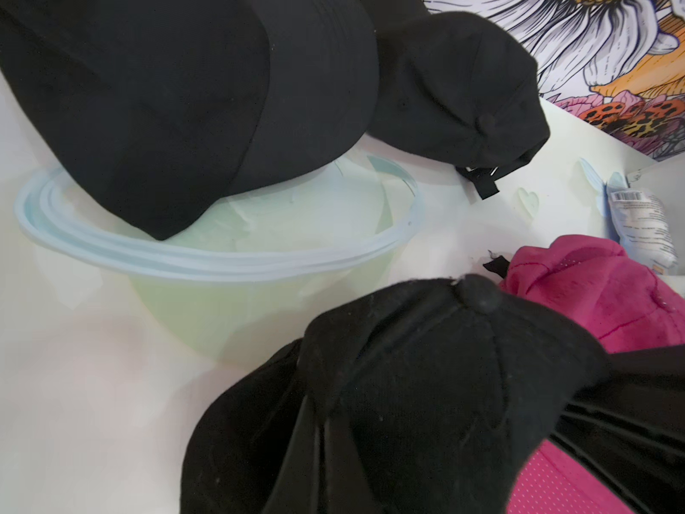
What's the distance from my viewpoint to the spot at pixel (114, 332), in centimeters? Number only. 14.9
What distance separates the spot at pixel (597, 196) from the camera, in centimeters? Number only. 42.3
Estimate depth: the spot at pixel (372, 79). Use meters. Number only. 0.202
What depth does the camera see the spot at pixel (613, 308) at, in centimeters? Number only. 22.9
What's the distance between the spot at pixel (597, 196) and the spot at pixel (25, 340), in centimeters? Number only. 59.9
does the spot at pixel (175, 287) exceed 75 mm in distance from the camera yes
